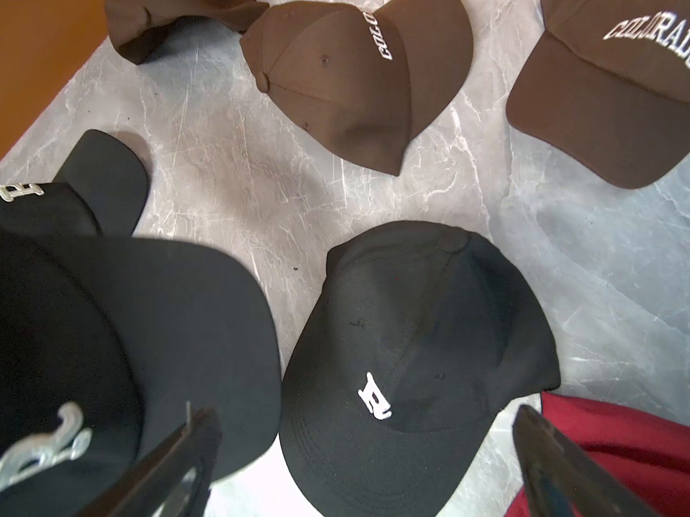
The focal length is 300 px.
- If this photo is mirrored horizontally, which side of the black cap at (426,342) will the brown COLORADO baseball cap at (638,68) be on, left or right?
= left
- If the arm adds an item to the left end of the row formed by the brown COLORADO baseball cap at (638,68) and the black cap at (426,342), which one does it go next to, the brown COLORADO baseball cap at (638,68) or the black cap at (426,342)?
= the black cap
